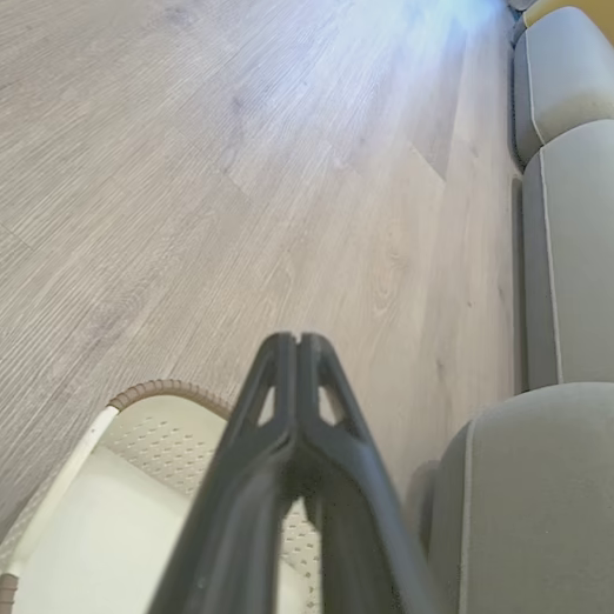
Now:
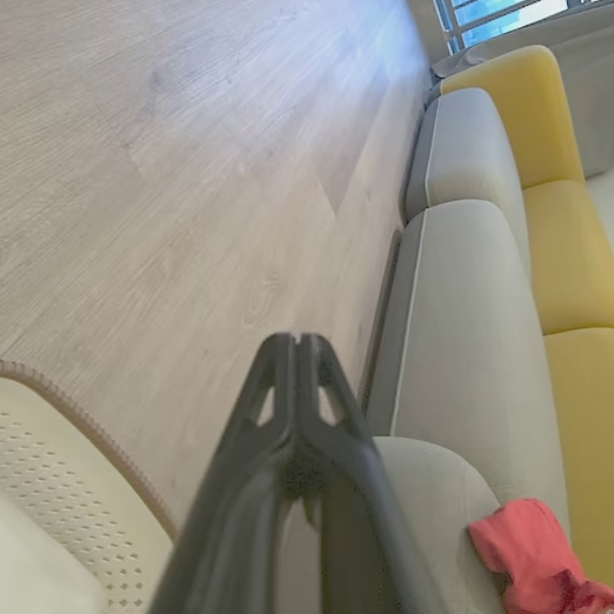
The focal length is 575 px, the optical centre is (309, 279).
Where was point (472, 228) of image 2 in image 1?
[597, 153]
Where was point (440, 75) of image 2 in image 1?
[520, 9]
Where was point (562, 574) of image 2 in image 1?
out of view
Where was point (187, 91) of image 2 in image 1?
[268, 104]
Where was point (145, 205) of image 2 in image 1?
[257, 220]
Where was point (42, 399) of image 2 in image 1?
[203, 408]
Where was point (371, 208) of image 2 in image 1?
[482, 164]
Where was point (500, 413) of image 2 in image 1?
out of view
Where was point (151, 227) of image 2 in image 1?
[267, 239]
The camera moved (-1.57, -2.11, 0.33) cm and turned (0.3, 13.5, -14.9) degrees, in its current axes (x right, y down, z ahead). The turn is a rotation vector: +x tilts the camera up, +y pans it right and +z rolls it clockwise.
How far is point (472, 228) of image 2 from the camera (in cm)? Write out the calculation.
Match in image 1: (597, 153)
Lens distortion: small
Without the rotation = (597, 153) rotated by (-0.3, -13.5, 14.9) degrees = (464, 222)
Shift in x = 464 - 472 = -8 px, too small to triangulate
Depth ~ 167.7 cm
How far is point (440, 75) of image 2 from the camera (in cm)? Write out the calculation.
Match in image 1: (520, 9)
Lens distortion: small
Without the rotation = (520, 9) rotated by (-0.3, -13.5, 14.9) degrees = (433, 73)
Shift in x = 433 - 440 = -7 px, too small to triangulate
Depth ~ 352.7 cm
